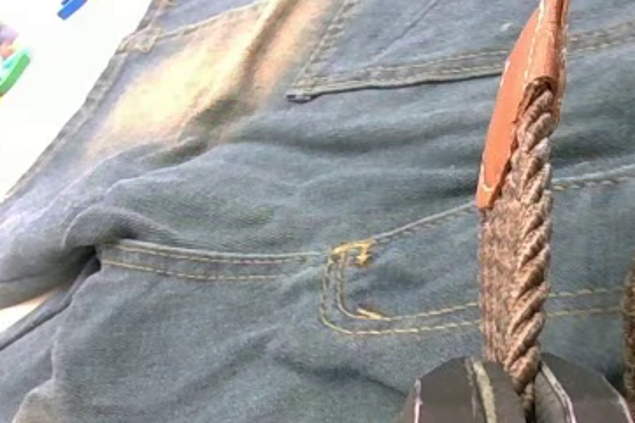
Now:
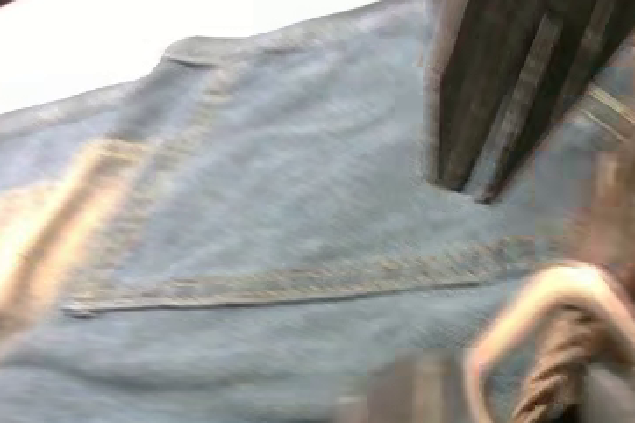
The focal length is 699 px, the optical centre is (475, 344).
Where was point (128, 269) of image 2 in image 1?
[338, 61]
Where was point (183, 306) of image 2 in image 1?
[387, 85]
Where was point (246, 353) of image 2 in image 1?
[445, 115]
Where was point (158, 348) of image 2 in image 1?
[369, 117]
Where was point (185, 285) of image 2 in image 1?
[388, 69]
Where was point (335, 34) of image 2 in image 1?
out of view
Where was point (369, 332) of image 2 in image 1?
hidden
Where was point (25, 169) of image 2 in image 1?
out of view
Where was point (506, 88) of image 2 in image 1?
out of view
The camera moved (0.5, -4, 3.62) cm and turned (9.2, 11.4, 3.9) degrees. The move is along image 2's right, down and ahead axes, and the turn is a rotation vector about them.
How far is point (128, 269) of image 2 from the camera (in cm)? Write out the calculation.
Same point in image 1: (338, 61)
Lens distortion: small
Without the rotation = (338, 61) rotated by (-9.2, -11.4, -3.9) degrees = (181, 186)
Parallax in y = 186 − 269 = -83 px
Pixels from centre = 186 − 344 = -158 px
Depth = (focal length × move down − pixels from centre × move ahead) ÷ parallax = (699 × (-4) − (-158) × 3.62) ÷ (-83) = (-2796 − (-571.96)) ÷ (-83) = -2224.04 ÷ (-83) = 26.8 cm
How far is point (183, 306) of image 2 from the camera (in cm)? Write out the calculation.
Same point in image 1: (387, 85)
Lens distortion: small
Without the rotation = (387, 85) rotated by (-9.2, -11.4, -3.9) degrees = (233, 209)
Parallax in y = 209 − 306 = -97 px
Pixels from centre = 209 − 344 = -135 px
Depth = (focal length × move down − pixels from centre × move ahead) ÷ parallax = (699 × (-4) − (-135) × 3.62) ÷ (-97) = (-2796 − (-488.7)) ÷ (-97) = -2307.3 ÷ (-97) = 23.8 cm
